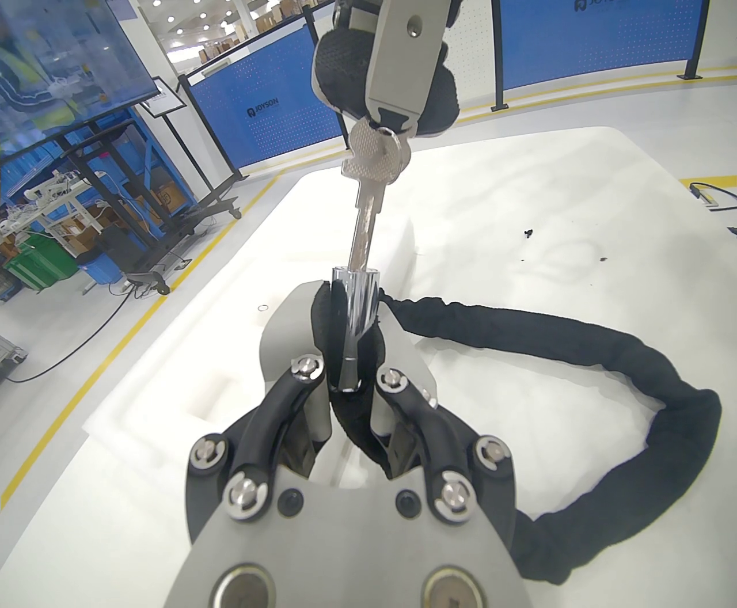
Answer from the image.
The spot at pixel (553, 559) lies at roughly 11.6 cm from the camera.
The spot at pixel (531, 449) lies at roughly 16.1 cm from the camera.
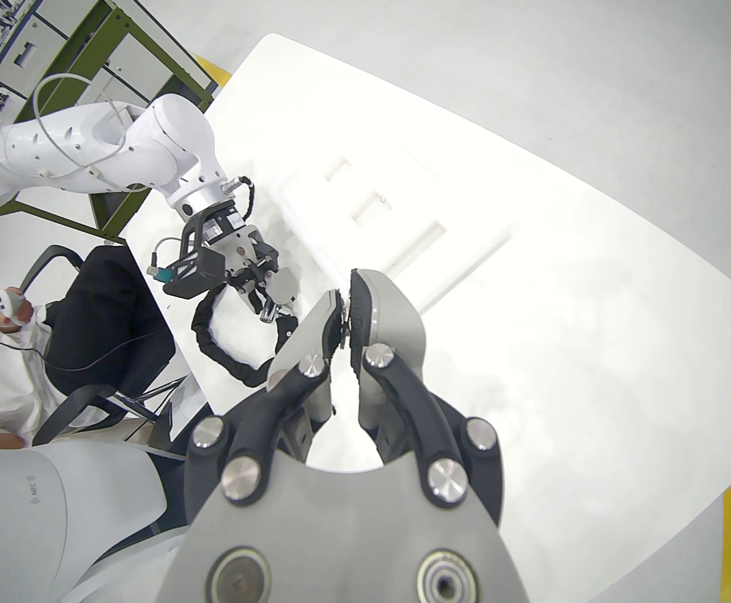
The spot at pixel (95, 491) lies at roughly 36.7 cm from the camera.
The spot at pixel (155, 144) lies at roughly 29.0 cm from the camera.
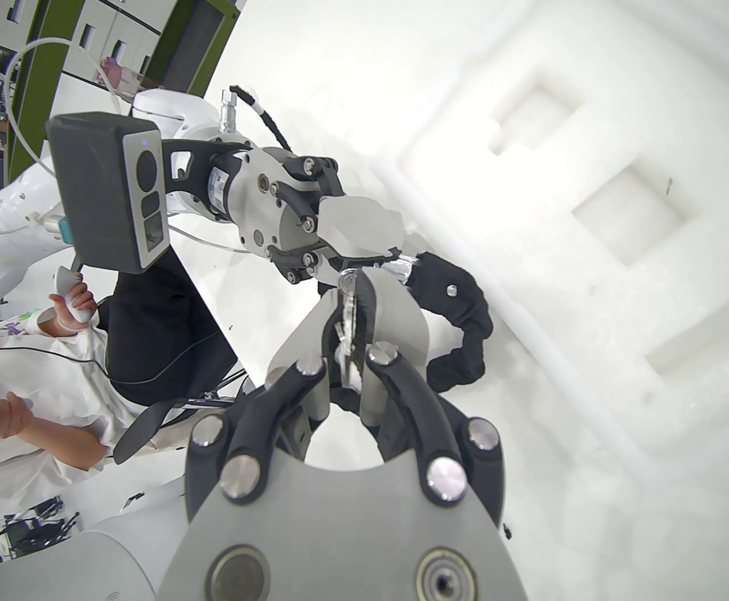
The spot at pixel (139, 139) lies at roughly 10.8 cm from the camera.
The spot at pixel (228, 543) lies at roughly 4.5 cm from the camera.
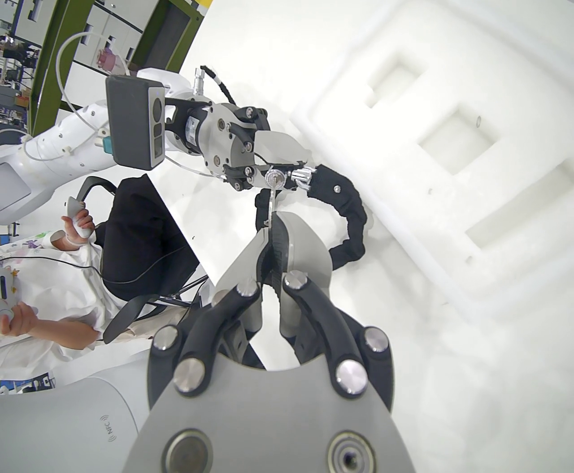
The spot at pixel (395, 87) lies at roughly 23.0 cm from the camera.
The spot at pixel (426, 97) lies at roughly 20.4 cm from the camera.
